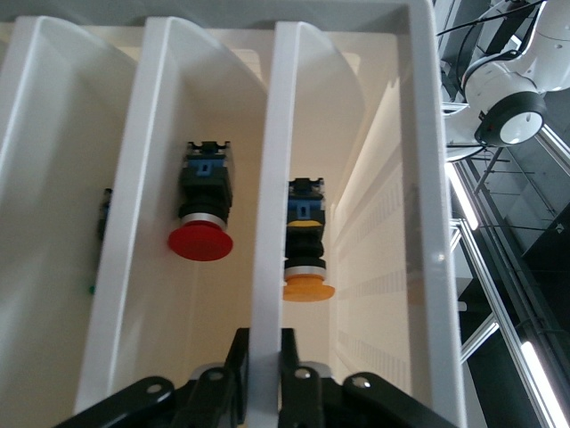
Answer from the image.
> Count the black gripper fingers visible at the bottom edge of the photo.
Two
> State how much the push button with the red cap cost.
The photo doesn't show what the red-capped button cost, so I can't tell.
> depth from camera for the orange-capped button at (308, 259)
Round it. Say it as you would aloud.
Twenty-two centimetres.
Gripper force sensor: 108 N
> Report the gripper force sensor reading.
The gripper force sensor reads 108 N.
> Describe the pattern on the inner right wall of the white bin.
Faint rows of short, fine lines
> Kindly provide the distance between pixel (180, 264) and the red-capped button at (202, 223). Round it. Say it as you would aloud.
Four centimetres.
